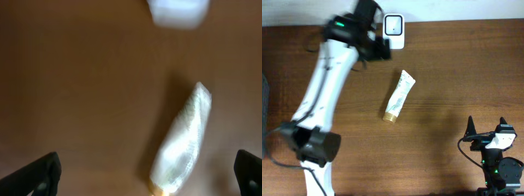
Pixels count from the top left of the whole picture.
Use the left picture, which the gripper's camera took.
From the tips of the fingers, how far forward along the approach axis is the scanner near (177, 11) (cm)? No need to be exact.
about 28 cm
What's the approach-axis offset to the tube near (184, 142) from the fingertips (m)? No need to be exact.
about 0.16 m
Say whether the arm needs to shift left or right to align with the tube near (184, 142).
right
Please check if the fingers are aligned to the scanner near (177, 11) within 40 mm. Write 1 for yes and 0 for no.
0
